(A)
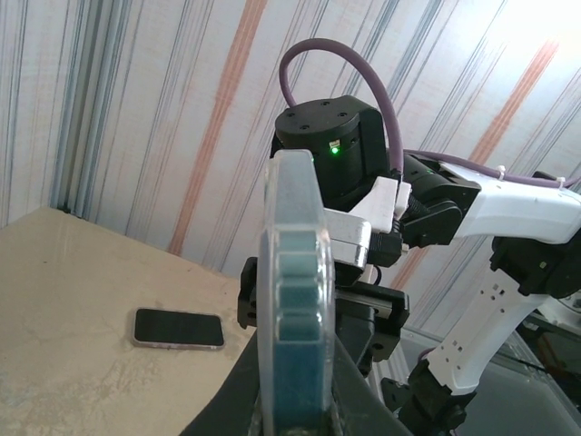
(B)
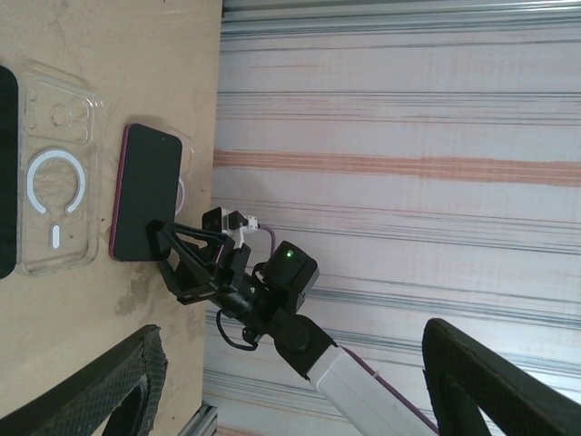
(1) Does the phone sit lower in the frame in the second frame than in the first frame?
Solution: No.
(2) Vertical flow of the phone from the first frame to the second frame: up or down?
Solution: Up.
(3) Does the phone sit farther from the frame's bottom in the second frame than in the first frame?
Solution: Yes.
